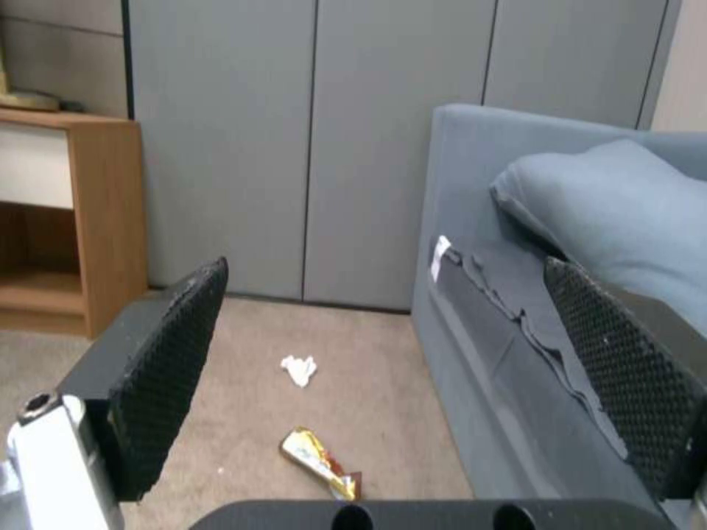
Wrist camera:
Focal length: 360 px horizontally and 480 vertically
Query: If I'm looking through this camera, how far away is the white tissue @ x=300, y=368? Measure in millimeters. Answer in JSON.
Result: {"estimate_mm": 1002}
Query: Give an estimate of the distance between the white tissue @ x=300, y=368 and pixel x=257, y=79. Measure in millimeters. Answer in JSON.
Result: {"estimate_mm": 744}
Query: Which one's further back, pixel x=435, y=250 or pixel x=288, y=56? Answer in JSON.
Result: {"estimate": "pixel x=288, y=56"}
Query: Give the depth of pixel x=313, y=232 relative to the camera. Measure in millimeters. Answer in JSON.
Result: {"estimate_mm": 1358}
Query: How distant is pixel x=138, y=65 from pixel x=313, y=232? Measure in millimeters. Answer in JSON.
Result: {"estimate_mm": 726}
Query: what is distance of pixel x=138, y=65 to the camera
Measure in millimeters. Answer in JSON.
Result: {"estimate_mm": 1204}
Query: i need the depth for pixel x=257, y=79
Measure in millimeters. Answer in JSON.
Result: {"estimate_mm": 1216}
